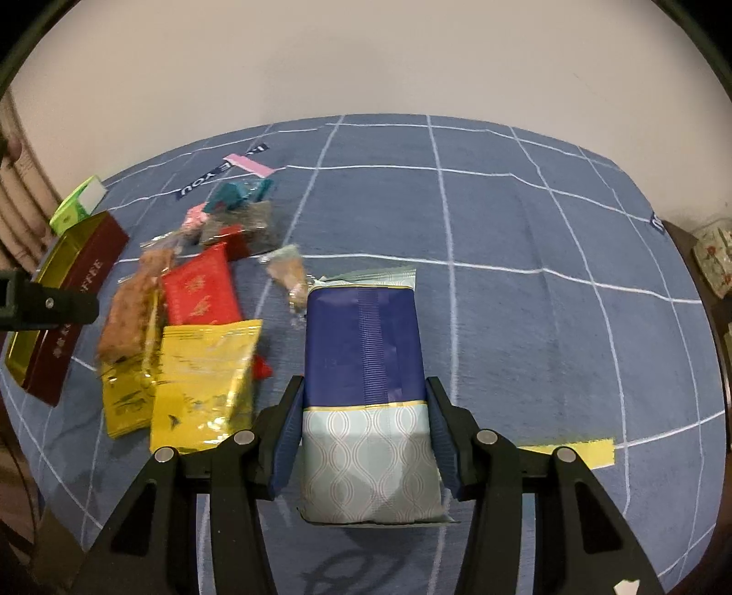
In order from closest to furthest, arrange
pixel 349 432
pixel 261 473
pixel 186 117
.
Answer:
1. pixel 261 473
2. pixel 349 432
3. pixel 186 117

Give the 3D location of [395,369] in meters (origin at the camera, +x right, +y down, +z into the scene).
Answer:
(0.012, 0.024, 0.112)

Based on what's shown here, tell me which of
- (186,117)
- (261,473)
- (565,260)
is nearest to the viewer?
(261,473)

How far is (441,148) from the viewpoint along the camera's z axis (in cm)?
27.6

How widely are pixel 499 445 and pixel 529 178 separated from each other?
287mm

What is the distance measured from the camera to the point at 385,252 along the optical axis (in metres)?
0.197

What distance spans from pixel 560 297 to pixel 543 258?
37 millimetres

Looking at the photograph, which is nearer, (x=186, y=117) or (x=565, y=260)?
(x=565, y=260)

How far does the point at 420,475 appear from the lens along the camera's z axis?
0.091 metres

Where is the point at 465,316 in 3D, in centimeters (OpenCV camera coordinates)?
(6.2, 0.3, 16.5)

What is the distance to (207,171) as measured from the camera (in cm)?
30.7

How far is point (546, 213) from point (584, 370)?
0.501ft

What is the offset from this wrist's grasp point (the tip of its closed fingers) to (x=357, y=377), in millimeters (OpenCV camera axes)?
(-4, -10, -19)

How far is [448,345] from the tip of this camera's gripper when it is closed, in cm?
5.7

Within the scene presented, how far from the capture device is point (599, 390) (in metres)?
0.127

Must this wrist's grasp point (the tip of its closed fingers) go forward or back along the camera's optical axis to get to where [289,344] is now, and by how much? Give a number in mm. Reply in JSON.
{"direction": "forward", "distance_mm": 36}

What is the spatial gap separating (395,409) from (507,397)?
0.075 metres

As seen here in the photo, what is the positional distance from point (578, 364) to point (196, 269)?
10.57 inches

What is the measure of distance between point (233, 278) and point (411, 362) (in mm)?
151

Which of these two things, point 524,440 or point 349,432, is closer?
point 349,432

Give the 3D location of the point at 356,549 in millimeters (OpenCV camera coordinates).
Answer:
(-4, 116, 101)

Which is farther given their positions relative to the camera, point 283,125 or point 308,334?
point 283,125

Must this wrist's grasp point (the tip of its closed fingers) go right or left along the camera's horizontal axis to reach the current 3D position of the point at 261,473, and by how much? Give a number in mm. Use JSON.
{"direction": "left", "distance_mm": 30}

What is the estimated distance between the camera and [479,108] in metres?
0.310

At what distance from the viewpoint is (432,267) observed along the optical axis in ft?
0.612

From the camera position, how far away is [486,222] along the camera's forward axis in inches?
8.16

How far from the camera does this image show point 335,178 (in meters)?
0.254
